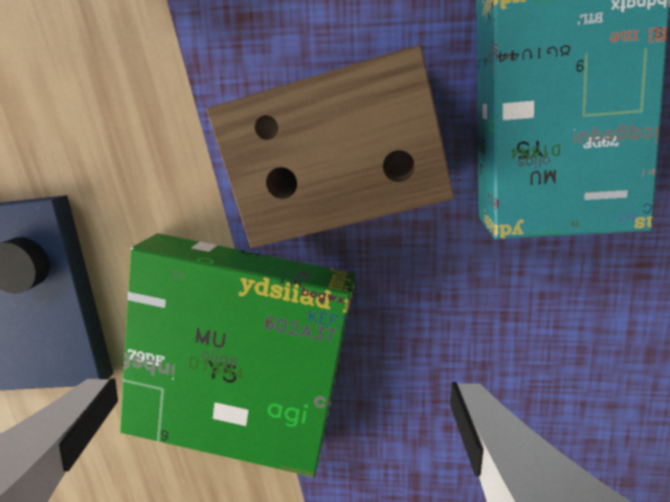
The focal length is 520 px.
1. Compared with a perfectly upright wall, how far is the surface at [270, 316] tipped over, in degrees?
90
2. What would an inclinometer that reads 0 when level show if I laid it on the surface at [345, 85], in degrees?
0
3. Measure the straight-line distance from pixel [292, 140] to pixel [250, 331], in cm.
8
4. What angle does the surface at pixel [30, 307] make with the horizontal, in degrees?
0
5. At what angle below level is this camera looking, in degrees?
73
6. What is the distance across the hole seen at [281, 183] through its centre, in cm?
1
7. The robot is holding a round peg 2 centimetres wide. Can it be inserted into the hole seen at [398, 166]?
No.
